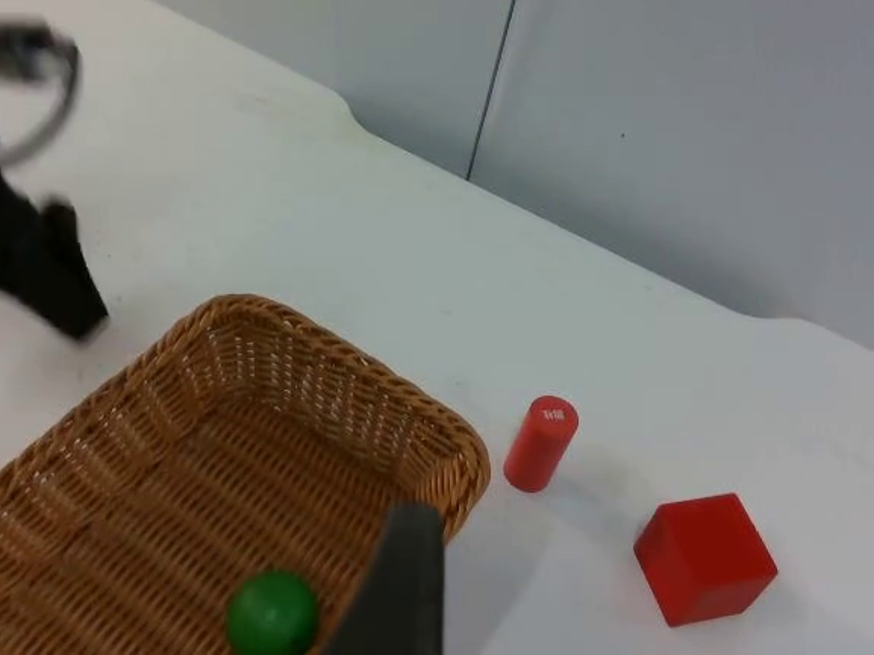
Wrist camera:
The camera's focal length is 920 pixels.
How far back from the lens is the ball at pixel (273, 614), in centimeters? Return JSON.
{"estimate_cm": 43.4}
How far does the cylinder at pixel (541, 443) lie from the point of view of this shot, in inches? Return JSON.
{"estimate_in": 20.9}
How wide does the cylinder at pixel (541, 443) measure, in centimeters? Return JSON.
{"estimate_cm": 2.8}
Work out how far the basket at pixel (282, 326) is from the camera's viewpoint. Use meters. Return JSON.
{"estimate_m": 0.540}
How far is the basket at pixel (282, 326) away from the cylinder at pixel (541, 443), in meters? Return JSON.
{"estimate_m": 0.165}
